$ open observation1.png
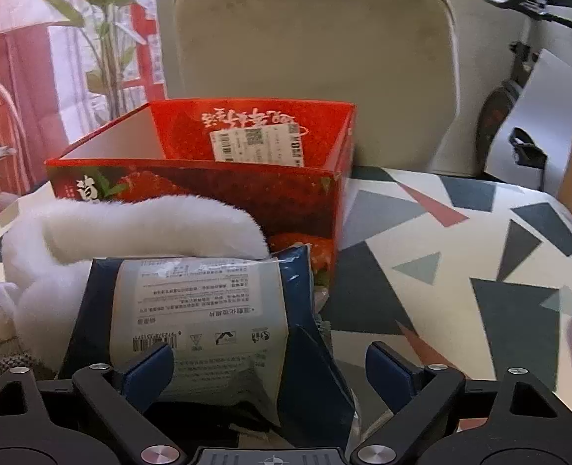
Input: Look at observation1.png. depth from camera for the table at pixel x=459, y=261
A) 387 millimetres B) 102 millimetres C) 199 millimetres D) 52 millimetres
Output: A)
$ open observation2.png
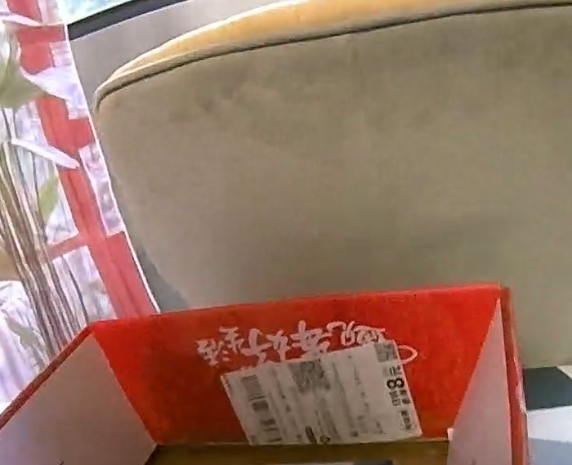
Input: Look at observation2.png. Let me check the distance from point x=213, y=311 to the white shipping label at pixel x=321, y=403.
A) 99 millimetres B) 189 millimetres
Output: A)
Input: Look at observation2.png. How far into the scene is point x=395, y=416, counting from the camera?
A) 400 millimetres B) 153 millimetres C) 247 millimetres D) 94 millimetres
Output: A)
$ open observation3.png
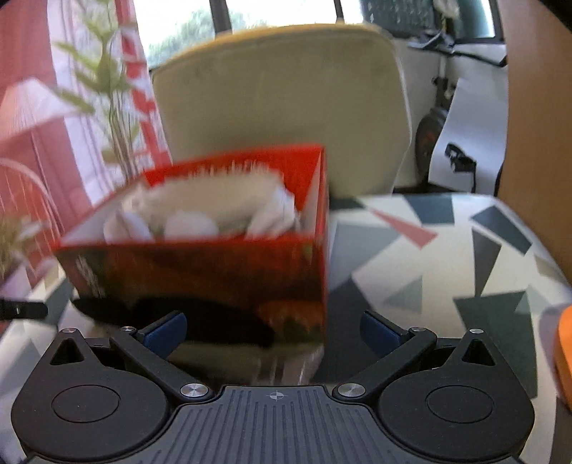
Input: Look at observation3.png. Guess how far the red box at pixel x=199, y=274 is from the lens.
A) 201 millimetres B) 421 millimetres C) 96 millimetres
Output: A)
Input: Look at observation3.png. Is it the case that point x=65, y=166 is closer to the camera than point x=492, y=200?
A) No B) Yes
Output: A)
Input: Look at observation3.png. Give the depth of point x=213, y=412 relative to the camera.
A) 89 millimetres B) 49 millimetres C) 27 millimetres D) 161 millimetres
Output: B)
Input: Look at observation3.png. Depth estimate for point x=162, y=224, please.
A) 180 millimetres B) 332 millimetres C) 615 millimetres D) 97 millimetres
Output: B)
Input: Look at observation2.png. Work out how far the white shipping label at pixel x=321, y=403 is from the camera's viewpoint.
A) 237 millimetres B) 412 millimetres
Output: B)
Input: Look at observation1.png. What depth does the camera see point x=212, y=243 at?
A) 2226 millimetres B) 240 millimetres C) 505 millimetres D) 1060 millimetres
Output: B)
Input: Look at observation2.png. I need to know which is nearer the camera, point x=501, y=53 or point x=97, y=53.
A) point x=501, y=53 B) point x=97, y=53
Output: A)
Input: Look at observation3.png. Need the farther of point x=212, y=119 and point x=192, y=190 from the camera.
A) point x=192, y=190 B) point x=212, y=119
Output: B)
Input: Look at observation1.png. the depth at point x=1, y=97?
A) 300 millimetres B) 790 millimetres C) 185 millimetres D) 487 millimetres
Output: D)
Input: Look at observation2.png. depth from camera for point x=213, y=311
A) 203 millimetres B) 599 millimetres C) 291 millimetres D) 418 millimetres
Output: D)
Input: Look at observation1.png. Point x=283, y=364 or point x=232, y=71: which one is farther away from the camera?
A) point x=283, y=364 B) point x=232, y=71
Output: B)
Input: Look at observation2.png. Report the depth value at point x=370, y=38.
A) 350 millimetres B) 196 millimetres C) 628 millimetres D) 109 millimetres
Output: A)
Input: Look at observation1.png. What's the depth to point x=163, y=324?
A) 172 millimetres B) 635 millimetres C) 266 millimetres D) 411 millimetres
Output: A)
